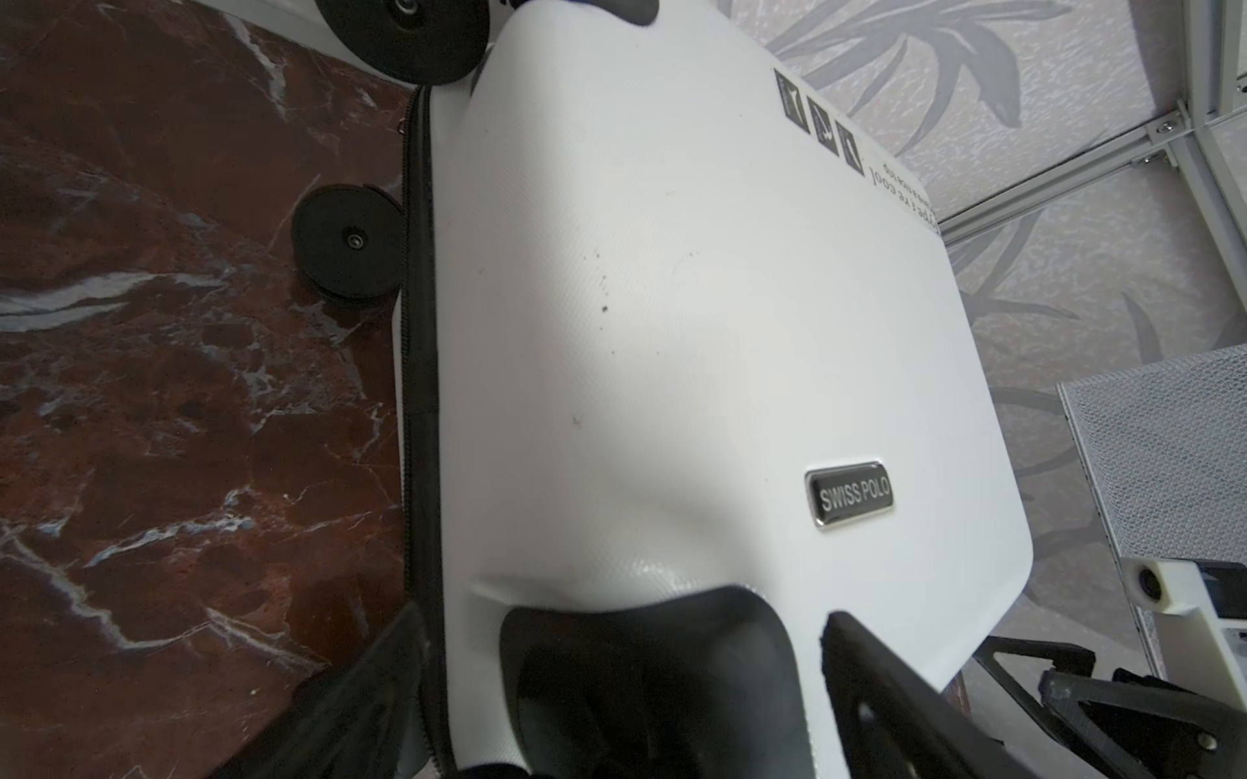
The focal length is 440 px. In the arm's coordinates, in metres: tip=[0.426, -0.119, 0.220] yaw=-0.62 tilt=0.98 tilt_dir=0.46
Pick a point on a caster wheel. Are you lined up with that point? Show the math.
Caster wheel: at (348, 220)
Going straight down, the gripper lands at: (406, 592)
Offset right in the picture ≈ -0.067 m
Offset up in the picture ≈ 0.180 m
Picture right, in the arm's axes = (cos(yaw), sin(yaw)) = (cos(-0.62), sin(-0.62)) = (0.814, -0.581)
Picture up, in the arm's axes = (-sin(yaw), cos(yaw)) = (0.581, 0.814)
Move = offset right × picture right + offset up × picture up = -0.067 × (0.814, -0.581) + 0.180 × (0.581, 0.814) = (0.050, 0.185) m
New position = tip + move = (0.426, -0.119) + (0.050, 0.185) = (0.476, 0.066) m
Length of the move = √(0.050² + 0.185²) = 0.192 m
Lined up (within 0.02 m)? 0.192 ≥ 0.02, so no
